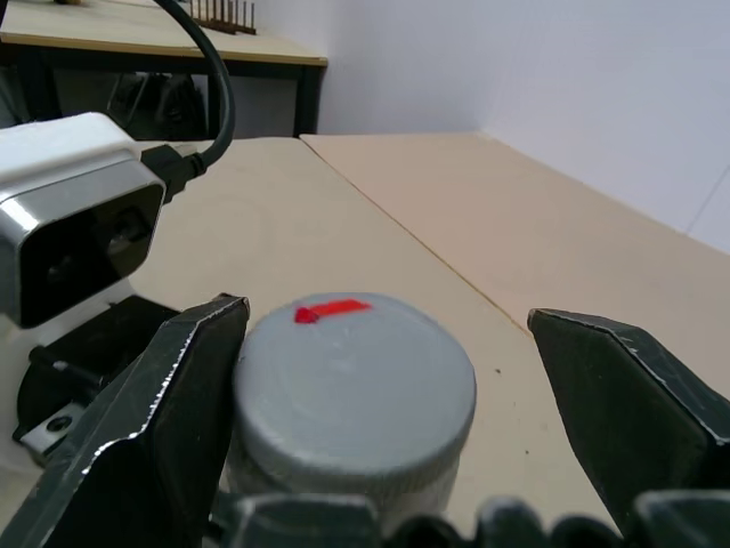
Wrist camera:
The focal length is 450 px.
1. Any idea how far the surface at 595,442 is from the surface at 441,428 in cm?
2.7 centimeters
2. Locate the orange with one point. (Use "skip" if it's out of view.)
skip
3. From where this photo was taken, how far away is the surface at 394,513 in cm?
7.1 centimeters
4. Give the pixel coordinates of a grey lid. (Use "skip" if it's out of view.)
355,387
